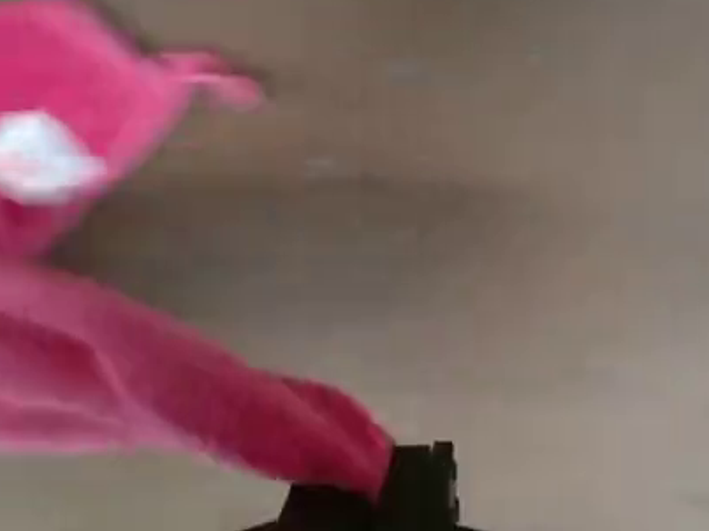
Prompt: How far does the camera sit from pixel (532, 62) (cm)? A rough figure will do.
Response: Approximately 20 centimeters.

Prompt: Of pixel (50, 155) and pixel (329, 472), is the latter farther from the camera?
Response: Nope.

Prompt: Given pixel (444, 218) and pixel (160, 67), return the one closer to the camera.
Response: Pixel (160, 67).

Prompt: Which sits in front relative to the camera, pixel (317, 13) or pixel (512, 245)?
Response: Pixel (317, 13).

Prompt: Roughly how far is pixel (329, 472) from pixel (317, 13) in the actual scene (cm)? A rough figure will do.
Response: Approximately 13 centimeters.

